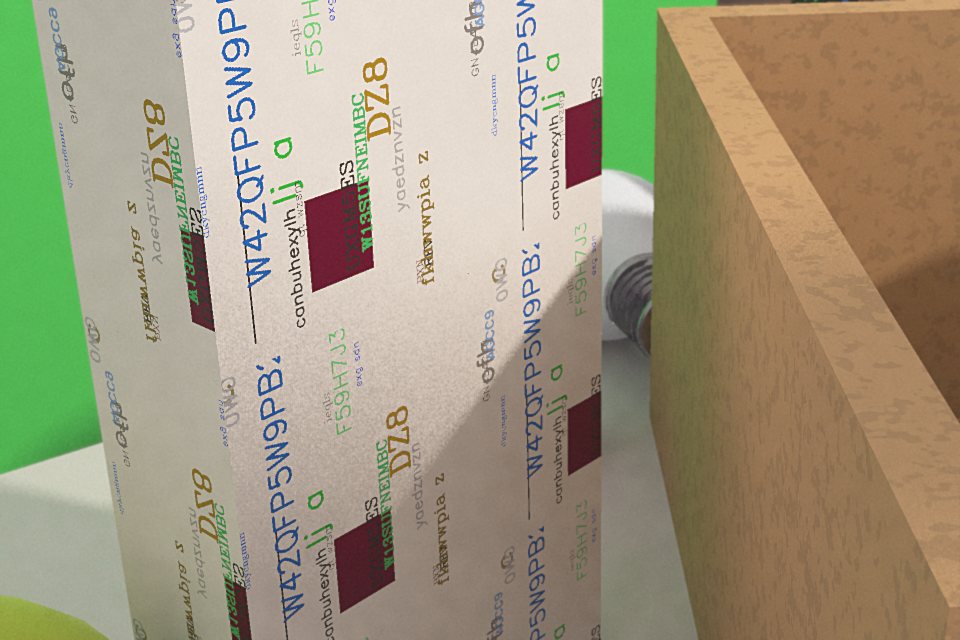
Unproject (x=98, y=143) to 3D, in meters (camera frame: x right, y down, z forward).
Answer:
(-0.059, -0.027, 0.226)

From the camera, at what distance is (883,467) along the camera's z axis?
166mm

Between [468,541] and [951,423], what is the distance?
12.4 cm

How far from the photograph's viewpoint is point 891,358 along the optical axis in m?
0.19

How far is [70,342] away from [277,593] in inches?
19.44

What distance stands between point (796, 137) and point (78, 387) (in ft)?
1.47

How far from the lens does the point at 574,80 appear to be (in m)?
0.27

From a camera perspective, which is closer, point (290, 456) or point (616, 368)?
point (290, 456)

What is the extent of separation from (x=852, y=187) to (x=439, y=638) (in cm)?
17.7

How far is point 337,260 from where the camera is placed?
235mm

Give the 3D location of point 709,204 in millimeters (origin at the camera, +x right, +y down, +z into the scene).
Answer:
(46, -23, 295)

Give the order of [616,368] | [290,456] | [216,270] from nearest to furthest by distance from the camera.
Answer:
[216,270] < [290,456] < [616,368]

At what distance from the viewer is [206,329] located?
22.2cm

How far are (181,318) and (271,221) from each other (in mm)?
21

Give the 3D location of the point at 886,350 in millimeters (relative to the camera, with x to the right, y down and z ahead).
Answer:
(54, 4, 193)

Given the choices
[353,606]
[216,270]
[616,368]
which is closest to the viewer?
[216,270]

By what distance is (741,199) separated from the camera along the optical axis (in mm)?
256

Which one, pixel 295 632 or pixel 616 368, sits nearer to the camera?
pixel 295 632

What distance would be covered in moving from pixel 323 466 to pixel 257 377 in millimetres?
24

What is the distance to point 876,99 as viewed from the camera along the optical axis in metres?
0.38

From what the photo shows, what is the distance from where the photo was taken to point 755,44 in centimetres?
37.0

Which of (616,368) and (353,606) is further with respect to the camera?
(616,368)

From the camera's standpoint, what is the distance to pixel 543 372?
283mm
